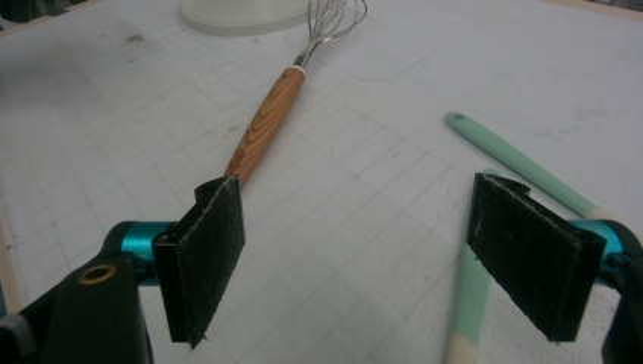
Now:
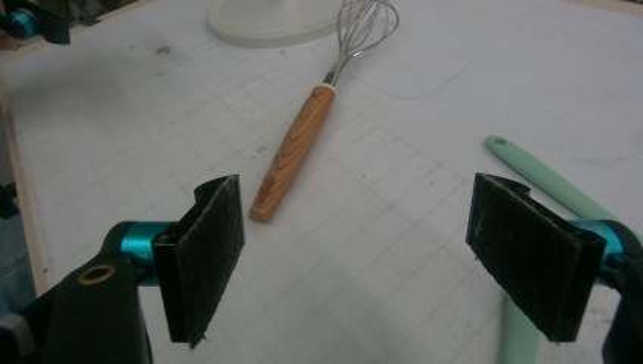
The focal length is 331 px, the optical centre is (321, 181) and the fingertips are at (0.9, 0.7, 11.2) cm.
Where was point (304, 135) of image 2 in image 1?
[273, 112]
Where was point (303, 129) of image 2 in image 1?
[273, 106]
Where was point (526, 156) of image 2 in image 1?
[483, 130]
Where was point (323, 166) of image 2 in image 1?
[293, 141]
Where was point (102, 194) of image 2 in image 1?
[70, 174]
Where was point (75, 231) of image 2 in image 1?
[40, 209]
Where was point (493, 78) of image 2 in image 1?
[454, 62]
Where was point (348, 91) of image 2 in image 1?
[317, 75]
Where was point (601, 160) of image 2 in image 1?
[550, 133]
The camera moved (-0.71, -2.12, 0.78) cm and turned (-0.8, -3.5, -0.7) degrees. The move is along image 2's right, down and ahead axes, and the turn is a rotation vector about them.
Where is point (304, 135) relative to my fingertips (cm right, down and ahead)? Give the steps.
Same point in image 1: (273, 112)
Lens distortion: small
With the camera's turn undone = (273, 112) rotated by (0.8, 3.5, 0.7) degrees = (294, 107)
Disparity in y = 107 - 135 = -28 px
Pixels from centre = 107 - 181 = -74 px
Depth = (focal length * move down - pixels from centre * move ahead) / disparity = (331 * (-2.12) - (-74) * 0.78) / (-28) = (-701.72 - (-57.72)) / (-28) = -644 / (-28) = 23.0 cm
Right of the camera = (x - centre x) * depth / focal length = (304 - 321) * 23.0 / 331 = -1.2 cm
Down from the camera = (y - centre y) * depth / focal length = (135 - 181) * 23.0 / 331 = -3.2 cm
Offset = (right, down, depth) - fingertips = (-1.2, -3.2, 23.0) - (0.9, 0.7, 11.2) = (-2.1, -3.9, 11.8) cm
Between the fingers? no
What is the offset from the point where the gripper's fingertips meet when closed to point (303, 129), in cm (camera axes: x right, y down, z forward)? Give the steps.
Same point in image 1: (273, 106)
Lens distortion: small
With the camera's turn undone = (273, 106) rotated by (0.8, 3.5, 0.7) degrees = (294, 101)
Disparity in y = 101 - 129 = -28 px
Pixels from centre = 101 - 181 = -80 px
Depth = (focal length * move down - pixels from centre * move ahead) / disparity = (331 * (-2.12) - (-80) * 0.78) / (-28) = (-701.72 - (-62.4)) / (-28) = -639.32 / (-28) = 22.8 cm
Right of the camera = (x - centre x) * depth / focal length = (303 - 321) * 22.8 / 331 = -1.2 cm
Down from the camera = (y - centre y) * depth / focal length = (129 - 181) * 22.8 / 331 = -3.6 cm
Offset = (right, down, depth) - fingertips = (-1.2, -3.6, 22.8) - (0.9, 0.7, 11.2) = (-2.1, -4.3, 11.6) cm
Between the fingers? no
